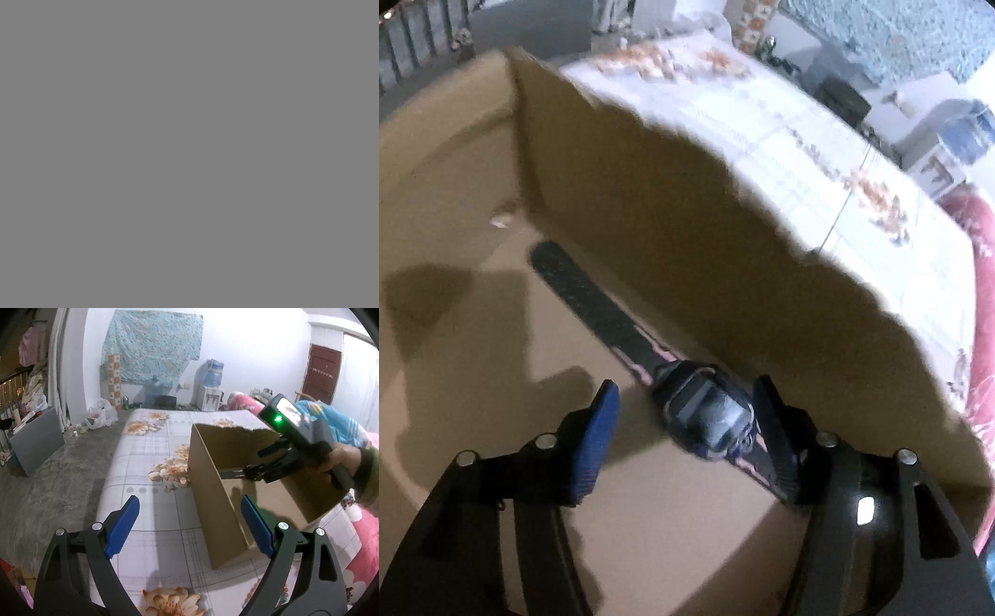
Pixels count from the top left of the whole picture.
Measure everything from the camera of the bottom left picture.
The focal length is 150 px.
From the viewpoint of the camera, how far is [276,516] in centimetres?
23.7

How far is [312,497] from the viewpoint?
0.854ft

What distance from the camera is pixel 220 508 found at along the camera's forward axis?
0.148 m

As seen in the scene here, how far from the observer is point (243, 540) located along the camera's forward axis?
0.332ft

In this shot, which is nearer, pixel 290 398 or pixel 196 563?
pixel 196 563

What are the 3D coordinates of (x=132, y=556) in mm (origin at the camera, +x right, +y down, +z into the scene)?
(-82, 139, 161)

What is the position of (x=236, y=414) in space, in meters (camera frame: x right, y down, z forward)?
(0.222, -0.214, 0.657)

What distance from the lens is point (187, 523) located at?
221 mm

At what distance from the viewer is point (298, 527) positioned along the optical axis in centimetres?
21.5

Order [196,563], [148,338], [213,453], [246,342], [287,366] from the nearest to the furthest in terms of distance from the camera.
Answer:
[196,563]
[213,453]
[148,338]
[246,342]
[287,366]

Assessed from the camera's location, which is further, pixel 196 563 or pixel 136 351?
pixel 136 351

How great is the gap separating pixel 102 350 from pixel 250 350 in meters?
2.142

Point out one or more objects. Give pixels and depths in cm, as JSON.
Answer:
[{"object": "floral tablecloth", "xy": [146, 459], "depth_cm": 33.2}]

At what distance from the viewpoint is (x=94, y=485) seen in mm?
772

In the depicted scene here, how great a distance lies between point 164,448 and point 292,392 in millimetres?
3147

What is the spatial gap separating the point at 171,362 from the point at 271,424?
1.974 metres

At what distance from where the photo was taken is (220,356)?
168.9cm

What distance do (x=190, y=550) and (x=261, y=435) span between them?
273mm
